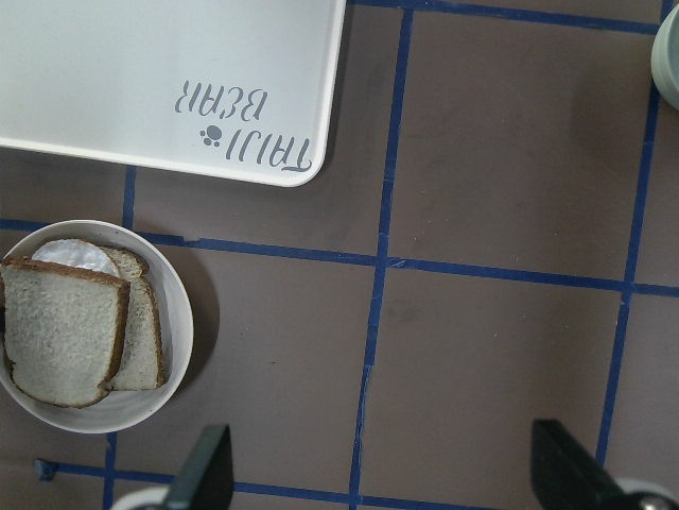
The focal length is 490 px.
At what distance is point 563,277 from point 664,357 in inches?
5.02

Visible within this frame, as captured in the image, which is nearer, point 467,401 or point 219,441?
point 219,441

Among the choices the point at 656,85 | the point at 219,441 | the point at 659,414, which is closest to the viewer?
the point at 219,441

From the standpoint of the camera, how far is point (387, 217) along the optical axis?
0.469 m

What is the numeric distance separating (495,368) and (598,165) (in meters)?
0.215

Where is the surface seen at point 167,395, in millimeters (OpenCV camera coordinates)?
(-163, 131, 460)

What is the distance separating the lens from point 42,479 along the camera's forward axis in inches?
19.21

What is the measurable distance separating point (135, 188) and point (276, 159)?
0.452ft

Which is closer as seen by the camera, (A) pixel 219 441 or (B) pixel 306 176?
(A) pixel 219 441

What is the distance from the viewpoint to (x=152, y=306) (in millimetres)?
459

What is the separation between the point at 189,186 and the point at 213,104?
8.0 cm

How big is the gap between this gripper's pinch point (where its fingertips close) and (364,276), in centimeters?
31.6

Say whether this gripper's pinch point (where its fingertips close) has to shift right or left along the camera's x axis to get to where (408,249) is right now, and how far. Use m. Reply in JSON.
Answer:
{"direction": "right", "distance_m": 0.053}

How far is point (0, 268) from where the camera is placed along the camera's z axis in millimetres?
437

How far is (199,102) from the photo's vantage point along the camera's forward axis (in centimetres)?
46.1

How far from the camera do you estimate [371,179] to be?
1.531ft

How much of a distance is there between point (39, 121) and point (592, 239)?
0.535 meters

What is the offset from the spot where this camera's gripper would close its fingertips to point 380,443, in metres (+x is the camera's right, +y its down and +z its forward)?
(0.026, 0.128, 0.326)

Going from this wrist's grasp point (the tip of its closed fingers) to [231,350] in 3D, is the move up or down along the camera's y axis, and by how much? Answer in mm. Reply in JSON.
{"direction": "down", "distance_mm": 35}

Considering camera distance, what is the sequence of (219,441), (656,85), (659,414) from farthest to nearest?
(659,414), (656,85), (219,441)

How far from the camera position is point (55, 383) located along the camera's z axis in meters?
0.468

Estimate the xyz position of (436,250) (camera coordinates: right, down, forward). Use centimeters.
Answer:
(9.1, -0.5, 47.1)

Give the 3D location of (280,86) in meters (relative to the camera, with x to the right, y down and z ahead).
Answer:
(-0.057, -0.157, 0.460)

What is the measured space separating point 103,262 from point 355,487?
1.064ft

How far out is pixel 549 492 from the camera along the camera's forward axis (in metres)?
0.133

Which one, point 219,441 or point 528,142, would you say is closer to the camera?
point 219,441

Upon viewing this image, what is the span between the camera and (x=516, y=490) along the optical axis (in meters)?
0.489
